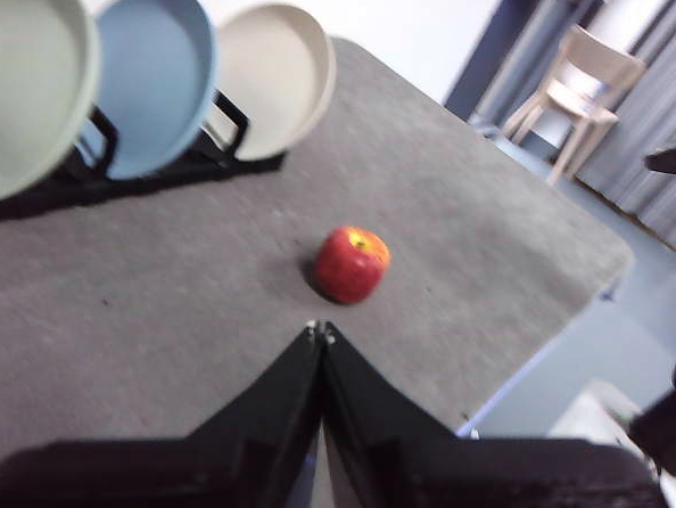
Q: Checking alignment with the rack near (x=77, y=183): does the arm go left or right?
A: In this image, the rack near (x=77, y=183) sits on the gripper's left.
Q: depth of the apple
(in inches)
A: Relative to the camera, the apple sits at a depth of 19.3 in.
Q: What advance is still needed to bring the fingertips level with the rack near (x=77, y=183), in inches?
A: Projected onto the approach axis, the distance from the fingertips to the rack near (x=77, y=183) comes to 14.0 in.
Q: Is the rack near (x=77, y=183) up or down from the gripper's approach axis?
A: In the gripper's own frame, pointing straight at the rack near (x=77, y=183) requires the gripper to move down.
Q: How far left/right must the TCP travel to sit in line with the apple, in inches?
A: To line the gripper up with the apple, it needs to move 1.2 in right.
